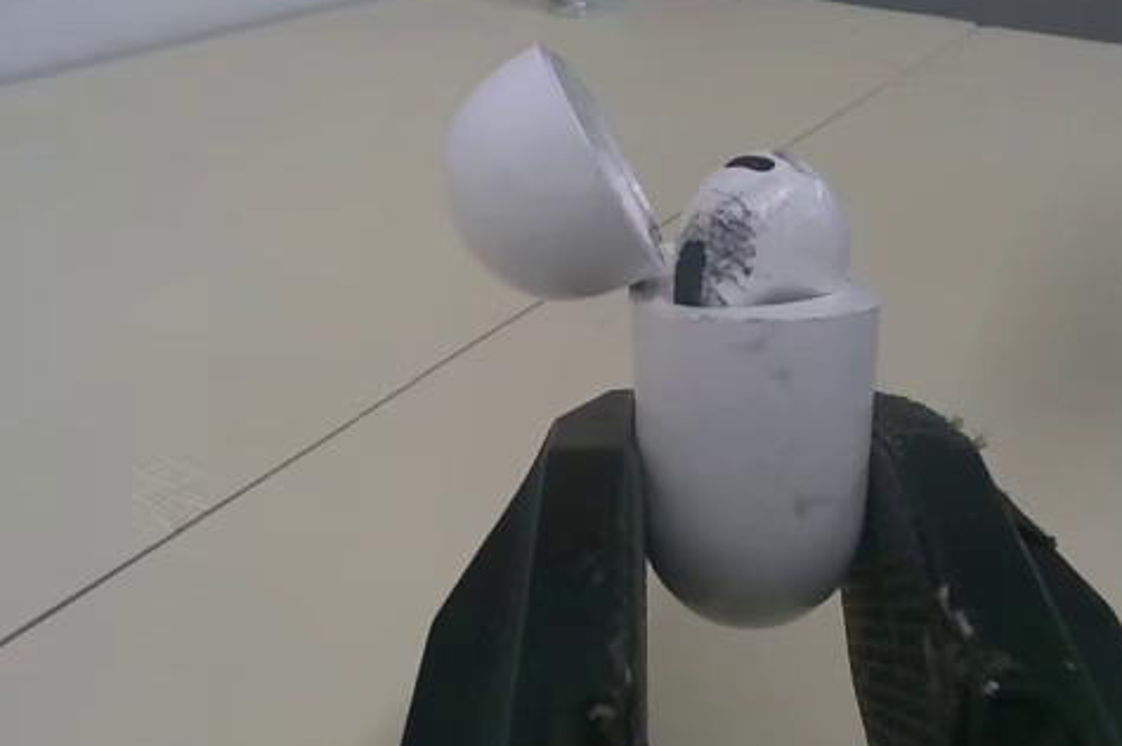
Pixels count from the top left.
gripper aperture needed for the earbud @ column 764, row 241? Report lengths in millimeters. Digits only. 13
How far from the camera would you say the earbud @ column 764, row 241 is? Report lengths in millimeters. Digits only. 72
